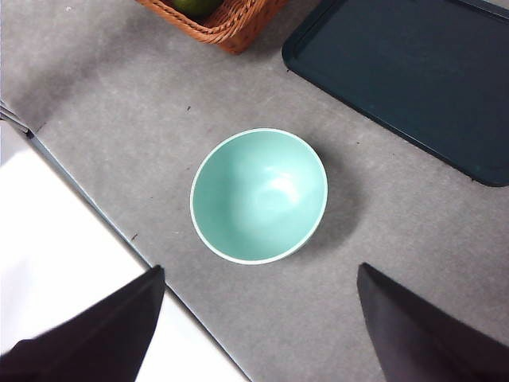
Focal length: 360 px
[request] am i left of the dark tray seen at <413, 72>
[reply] Yep
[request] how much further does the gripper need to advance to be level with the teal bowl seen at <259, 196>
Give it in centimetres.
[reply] 22.0cm
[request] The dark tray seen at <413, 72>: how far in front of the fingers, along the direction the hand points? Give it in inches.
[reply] 10.6in
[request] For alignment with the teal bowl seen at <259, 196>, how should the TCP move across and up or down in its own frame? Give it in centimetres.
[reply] 0.2cm left, 6.1cm down
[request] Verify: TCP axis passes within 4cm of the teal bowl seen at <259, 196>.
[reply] Nope
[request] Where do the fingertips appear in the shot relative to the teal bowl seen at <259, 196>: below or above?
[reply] Below
